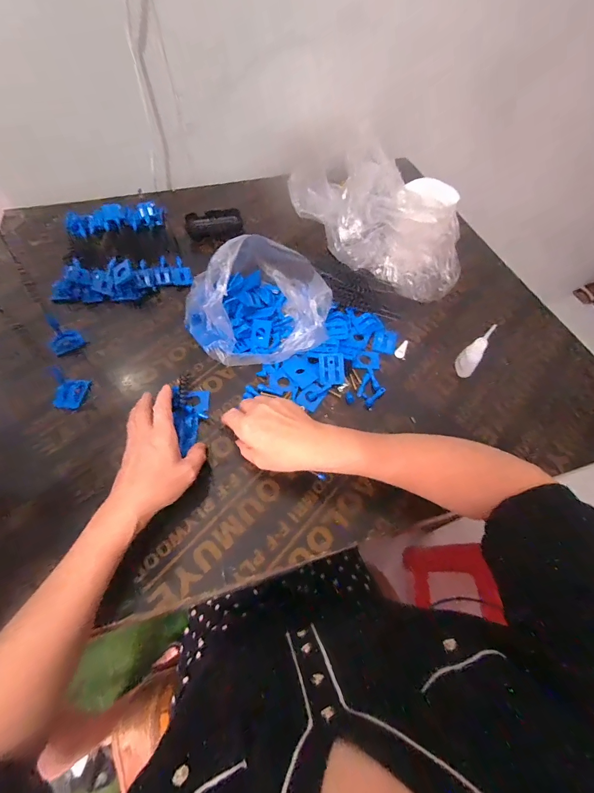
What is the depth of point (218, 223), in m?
0.67
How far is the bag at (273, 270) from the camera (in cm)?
48.5
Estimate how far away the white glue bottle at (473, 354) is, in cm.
46.7
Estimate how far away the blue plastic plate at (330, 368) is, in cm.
48.6
